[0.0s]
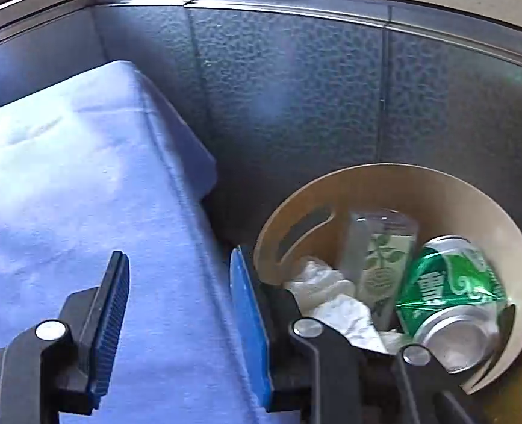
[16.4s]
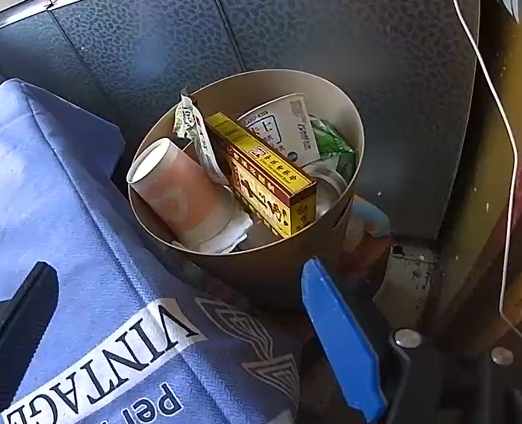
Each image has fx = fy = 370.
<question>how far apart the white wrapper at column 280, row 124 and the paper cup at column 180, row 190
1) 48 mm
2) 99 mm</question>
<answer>2</answer>
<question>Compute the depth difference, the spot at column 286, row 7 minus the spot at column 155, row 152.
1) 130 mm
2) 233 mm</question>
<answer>1</answer>
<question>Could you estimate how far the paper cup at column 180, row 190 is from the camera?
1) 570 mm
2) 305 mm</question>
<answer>2</answer>
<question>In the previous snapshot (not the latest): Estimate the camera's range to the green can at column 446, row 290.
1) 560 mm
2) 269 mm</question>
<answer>2</answer>
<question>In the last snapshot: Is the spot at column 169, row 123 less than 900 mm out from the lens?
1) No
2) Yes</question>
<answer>2</answer>
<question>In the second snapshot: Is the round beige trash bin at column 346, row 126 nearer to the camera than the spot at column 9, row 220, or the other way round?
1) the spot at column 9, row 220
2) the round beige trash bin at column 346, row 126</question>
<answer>1</answer>
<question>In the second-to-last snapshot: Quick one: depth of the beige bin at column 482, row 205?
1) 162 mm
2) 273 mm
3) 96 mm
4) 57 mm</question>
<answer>2</answer>
